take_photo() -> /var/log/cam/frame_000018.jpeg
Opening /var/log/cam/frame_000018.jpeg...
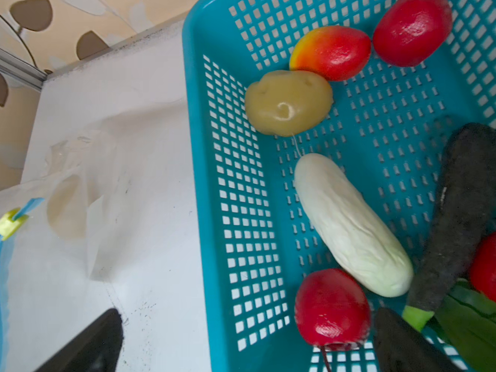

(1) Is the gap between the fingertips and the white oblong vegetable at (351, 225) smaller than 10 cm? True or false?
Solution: False.
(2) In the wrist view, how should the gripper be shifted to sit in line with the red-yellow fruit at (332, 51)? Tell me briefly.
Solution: 8.6 cm right and 8.1 cm up, then it's aligned.
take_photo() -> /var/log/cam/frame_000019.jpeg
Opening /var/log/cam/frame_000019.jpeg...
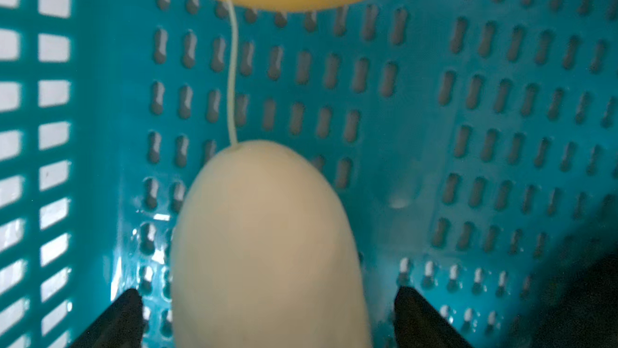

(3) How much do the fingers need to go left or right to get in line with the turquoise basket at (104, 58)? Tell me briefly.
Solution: Close to 4.8 cm left.
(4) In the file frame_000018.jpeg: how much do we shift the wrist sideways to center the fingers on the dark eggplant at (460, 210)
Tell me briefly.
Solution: Close to 15.5 cm right.
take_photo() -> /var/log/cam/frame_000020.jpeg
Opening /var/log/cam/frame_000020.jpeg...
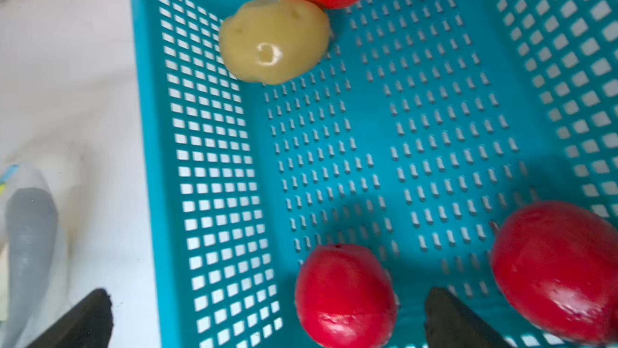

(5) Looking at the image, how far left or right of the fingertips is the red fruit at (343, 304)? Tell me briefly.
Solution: Approximately 4.4 cm right.
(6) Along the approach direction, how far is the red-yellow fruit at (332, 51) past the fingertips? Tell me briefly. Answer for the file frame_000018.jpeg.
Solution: The red-yellow fruit at (332, 51): 21.5 cm.
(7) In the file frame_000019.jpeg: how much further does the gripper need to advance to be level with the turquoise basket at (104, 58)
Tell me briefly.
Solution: 3.2 cm along the approach axis.
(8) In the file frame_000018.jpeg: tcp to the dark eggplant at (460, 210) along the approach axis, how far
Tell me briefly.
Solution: 9.1 cm.
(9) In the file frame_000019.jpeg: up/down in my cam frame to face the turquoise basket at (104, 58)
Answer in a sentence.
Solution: It has to go up to point at the turquoise basket at (104, 58).
